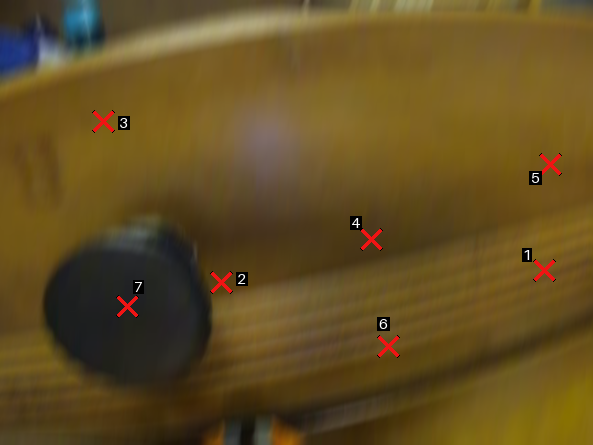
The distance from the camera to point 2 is 13.8 cm.
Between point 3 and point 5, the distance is 15.2 cm.
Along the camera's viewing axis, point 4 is 14.2 cm out.
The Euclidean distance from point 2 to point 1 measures 12.1 cm.
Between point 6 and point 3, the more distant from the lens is point 6.
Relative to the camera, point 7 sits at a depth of 9.3 cm.
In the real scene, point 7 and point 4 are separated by 8.0 cm, point to point.
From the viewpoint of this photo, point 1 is 15.5 cm away.
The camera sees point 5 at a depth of 14.7 cm.
